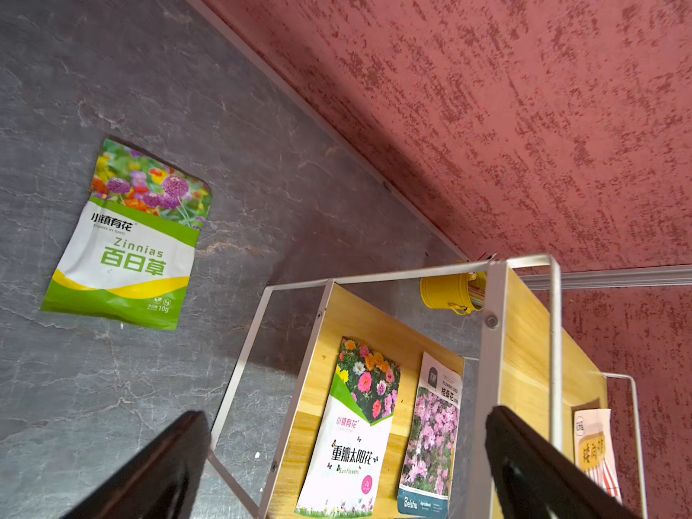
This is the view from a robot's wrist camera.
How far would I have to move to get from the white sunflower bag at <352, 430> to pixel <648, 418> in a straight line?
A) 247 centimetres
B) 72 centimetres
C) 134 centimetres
B

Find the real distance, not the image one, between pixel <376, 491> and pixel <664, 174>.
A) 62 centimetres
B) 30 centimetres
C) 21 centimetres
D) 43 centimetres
A

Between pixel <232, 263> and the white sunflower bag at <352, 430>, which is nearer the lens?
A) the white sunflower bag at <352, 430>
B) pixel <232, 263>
A

